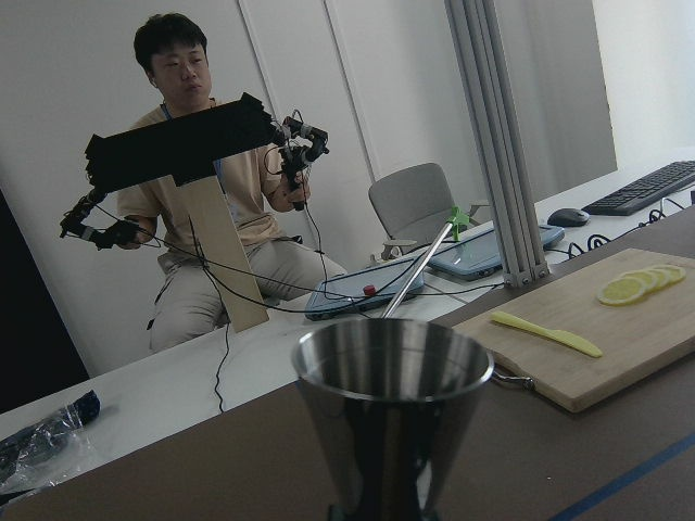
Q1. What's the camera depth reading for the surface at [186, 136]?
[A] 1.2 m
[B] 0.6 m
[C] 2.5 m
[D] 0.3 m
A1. [A] 1.2 m

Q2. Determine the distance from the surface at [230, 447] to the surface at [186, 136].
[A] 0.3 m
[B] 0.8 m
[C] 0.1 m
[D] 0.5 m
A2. [B] 0.8 m

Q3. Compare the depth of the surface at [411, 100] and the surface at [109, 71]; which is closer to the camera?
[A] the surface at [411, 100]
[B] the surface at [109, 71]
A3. [B] the surface at [109, 71]

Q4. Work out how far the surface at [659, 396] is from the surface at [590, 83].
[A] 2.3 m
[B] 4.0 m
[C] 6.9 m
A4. [A] 2.3 m

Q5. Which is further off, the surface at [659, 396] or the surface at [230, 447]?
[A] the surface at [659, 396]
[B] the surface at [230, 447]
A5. [B] the surface at [230, 447]

